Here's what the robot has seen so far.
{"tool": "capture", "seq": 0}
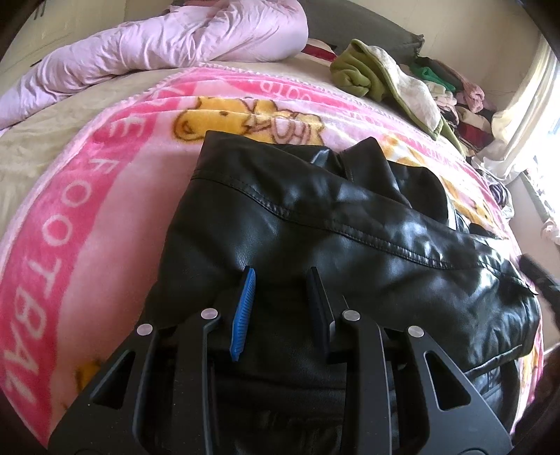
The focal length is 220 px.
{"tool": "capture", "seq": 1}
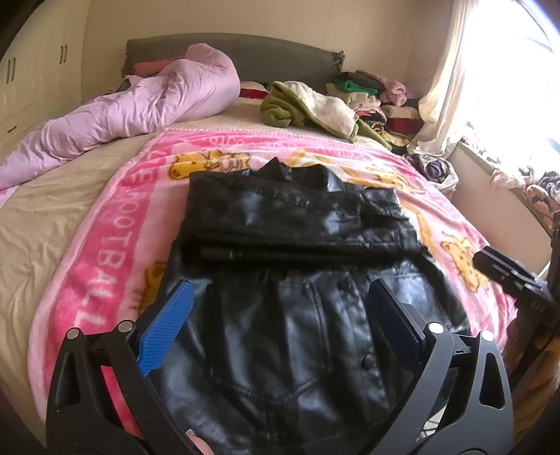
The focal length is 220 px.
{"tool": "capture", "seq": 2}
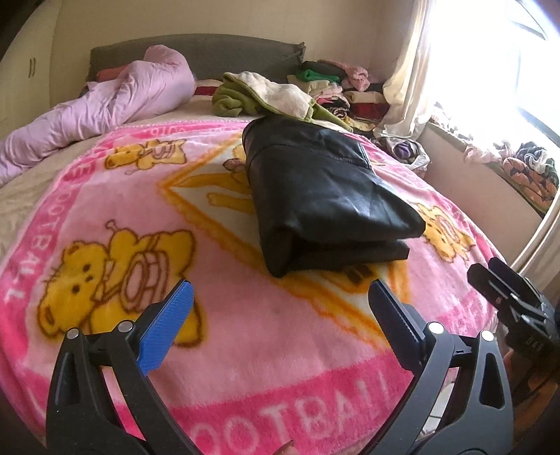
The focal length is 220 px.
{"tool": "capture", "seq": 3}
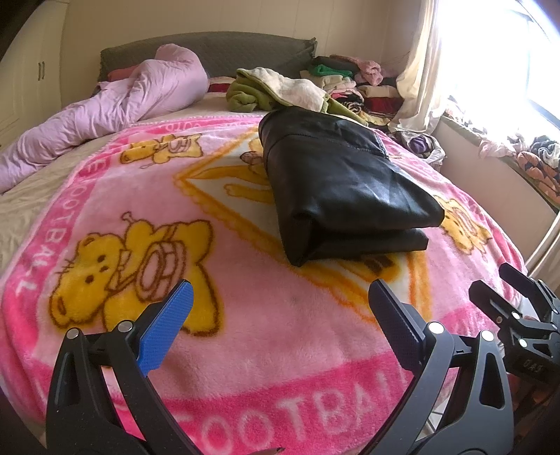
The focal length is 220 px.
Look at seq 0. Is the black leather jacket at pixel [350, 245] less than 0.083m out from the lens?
No.
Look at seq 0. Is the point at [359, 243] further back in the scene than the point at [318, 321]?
Yes.
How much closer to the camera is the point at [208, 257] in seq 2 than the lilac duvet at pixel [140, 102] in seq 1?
0.361m.
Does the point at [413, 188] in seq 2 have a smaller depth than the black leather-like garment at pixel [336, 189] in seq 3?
No.
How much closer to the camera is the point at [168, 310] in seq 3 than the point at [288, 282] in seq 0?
0.027m.
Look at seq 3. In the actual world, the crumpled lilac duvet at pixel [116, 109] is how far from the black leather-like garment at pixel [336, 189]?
0.868m.
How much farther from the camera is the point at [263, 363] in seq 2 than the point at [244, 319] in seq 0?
0.067m.
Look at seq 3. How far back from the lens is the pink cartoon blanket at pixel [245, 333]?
0.158m.
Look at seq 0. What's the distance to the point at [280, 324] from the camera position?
0.094m.
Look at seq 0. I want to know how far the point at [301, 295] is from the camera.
0.106m.
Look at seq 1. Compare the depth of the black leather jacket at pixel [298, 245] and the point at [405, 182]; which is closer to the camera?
The black leather jacket at pixel [298, 245].
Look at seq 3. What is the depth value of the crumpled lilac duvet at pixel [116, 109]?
0.558m.
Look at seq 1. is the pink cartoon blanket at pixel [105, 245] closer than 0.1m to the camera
No.
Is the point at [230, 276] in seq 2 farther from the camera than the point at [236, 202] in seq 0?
Yes.
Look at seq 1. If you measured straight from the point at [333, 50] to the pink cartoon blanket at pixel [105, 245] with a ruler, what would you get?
2.510m.
